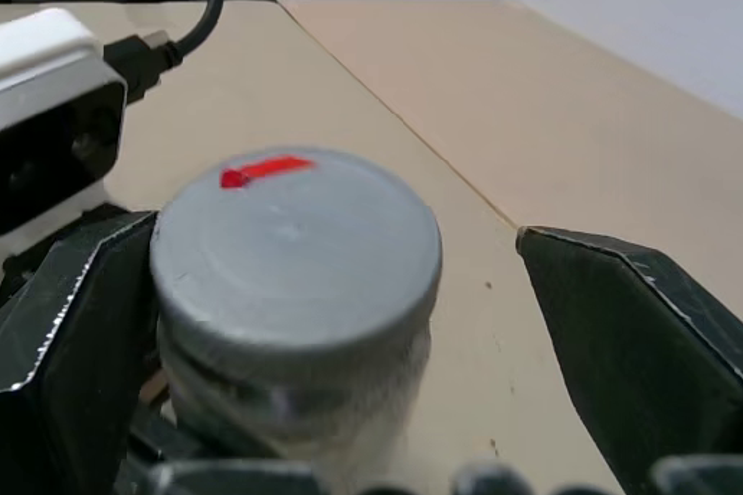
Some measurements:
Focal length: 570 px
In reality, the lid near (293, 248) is 4.4 centimeters wide.
